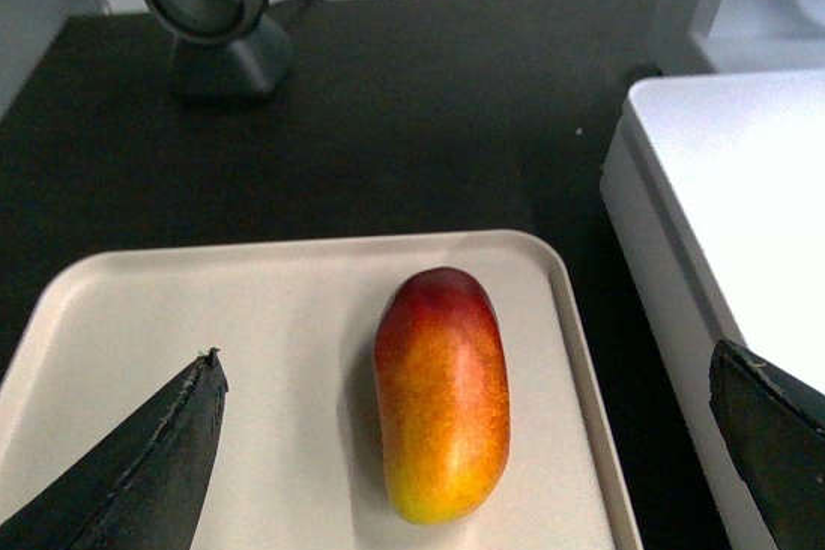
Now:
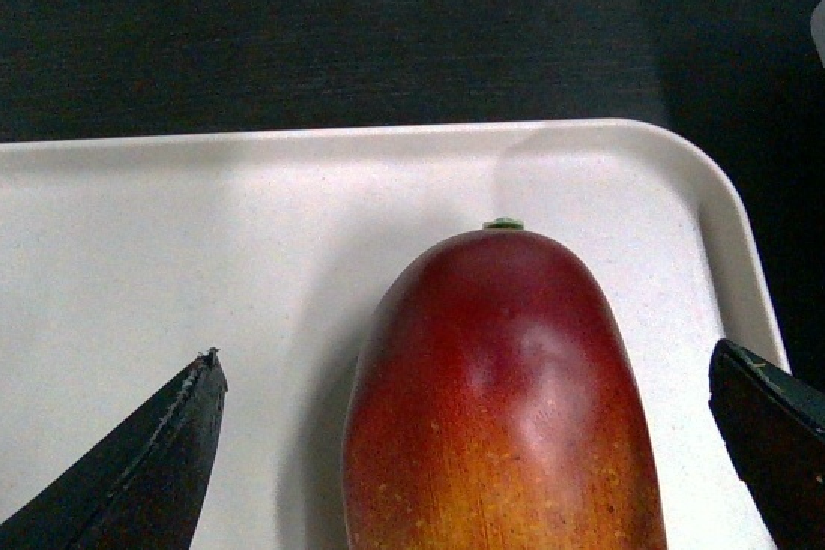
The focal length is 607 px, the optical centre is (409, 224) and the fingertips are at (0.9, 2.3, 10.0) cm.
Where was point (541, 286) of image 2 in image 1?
[459, 286]
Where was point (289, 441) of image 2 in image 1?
[341, 383]
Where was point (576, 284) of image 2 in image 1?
[475, 287]
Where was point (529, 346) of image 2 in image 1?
[453, 309]
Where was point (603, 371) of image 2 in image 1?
[486, 322]
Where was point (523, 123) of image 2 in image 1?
[457, 233]
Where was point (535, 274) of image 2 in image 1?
[456, 281]
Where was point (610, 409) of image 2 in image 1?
[489, 338]
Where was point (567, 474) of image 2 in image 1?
[469, 359]
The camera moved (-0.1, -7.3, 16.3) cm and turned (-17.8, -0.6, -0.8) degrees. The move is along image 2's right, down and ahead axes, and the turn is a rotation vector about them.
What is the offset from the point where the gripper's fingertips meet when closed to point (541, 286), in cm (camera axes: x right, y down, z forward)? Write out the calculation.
In image 1: (459, 286)
Lens distortion: small
With the camera's turn undone = (459, 286) rotated by (17.8, 0.6, 0.8) degrees = (467, 96)
Parallax in y = 96 − 286 = -190 px
Pixels from centre = 96 − 224 = -128 px
Depth = (focal length × move down − pixels from centre × move ahead) / parallax = (607 × (-7.3) − (-128) × 16.3) / (-190) = (-4431.1 − (-2086.4)) / (-190) = -2344.7 / (-190) = 12.3 cm
Right of the camera = (x − centre x) × depth / focal length = (541 − 409) × 12.3 / 607 = 2.7 cm
Down from the camera = (y − centre y) × depth / focal length = (286 − 224) × 12.3 / 607 = 1.3 cm
From the fingertips = (right, down, depth) − fingertips = (2.7, 1.3, 12.3) − (0.9, 2.3, 10.0) = (1.8, -1.0, 2.3) cm
Between the fingers? no
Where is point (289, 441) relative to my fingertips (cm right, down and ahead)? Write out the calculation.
In image 1: (341, 383)
Lens distortion: small
With the camera's turn undone = (341, 383) rotated by (17.8, 0.6, 0.8) degrees = (349, 190)
Parallax in y = 190 − 441 = -251 px
Pixels from centre = 190 − 224 = -34 px
Depth = (focal length × move down − pixels from centre × move ahead) / parallax = (607 × (-7.3) − (-34) × 16.3) / (-251) = (-4431.1 − (-554.2)) / (-251) = -3876.9 / (-251) = 15.4 cm
Right of the camera = (x − centre x) × depth / focal length = (289 − 409) × 15.4 / 607 = -3.0 cm
Down from the camera = (y − centre y) × depth / focal length = (441 − 224) × 15.4 / 607 = 5.5 cm
From the fingertips = (right, down, depth) − fingertips = (-3.0, 5.5, 15.4) − (0.9, 2.3, 10.0) = (-3.9, 3.2, 5.4) cm
Between the fingers? no
